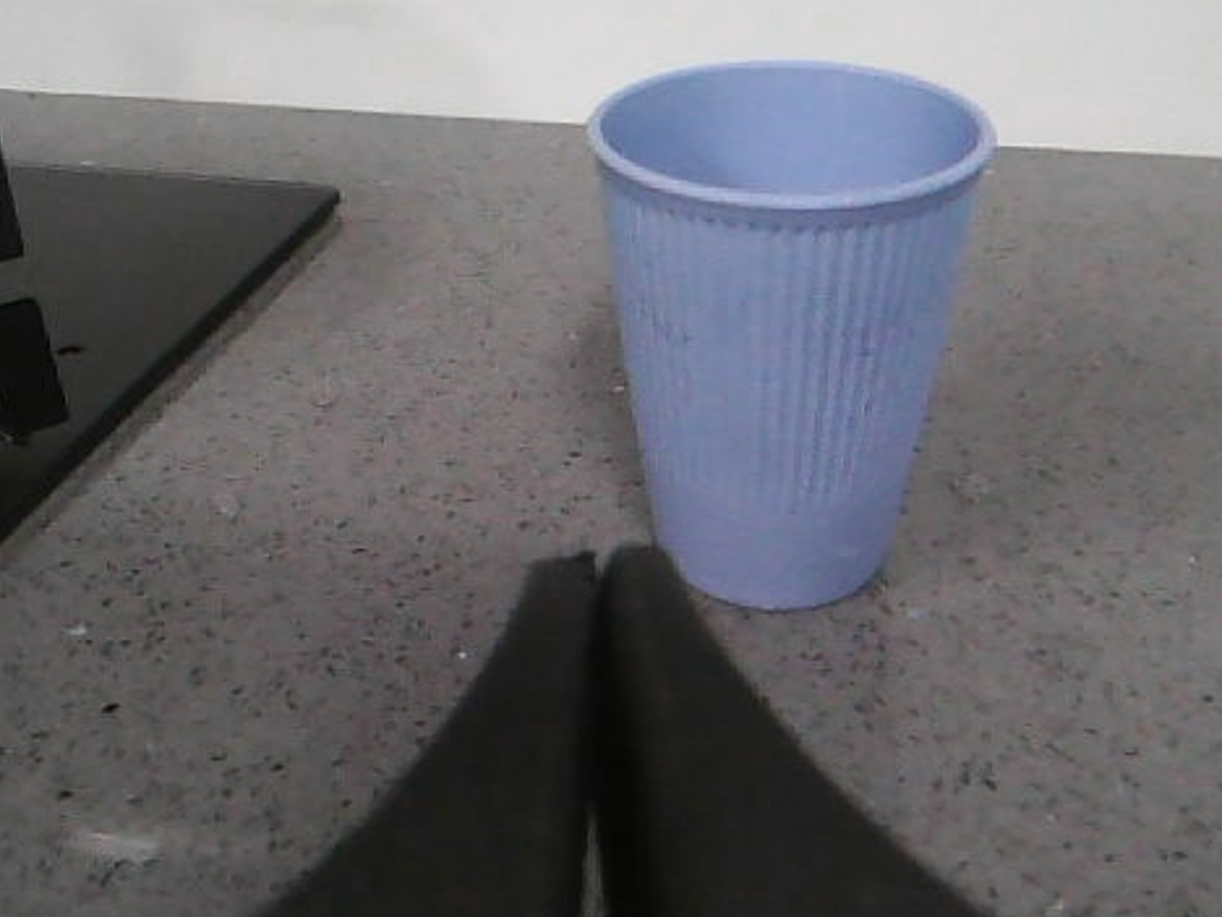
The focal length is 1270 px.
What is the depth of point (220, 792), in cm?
24.8
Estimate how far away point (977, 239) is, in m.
0.455
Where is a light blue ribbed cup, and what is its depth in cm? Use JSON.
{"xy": [768, 450], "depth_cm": 26.1}
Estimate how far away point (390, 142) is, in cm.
55.3
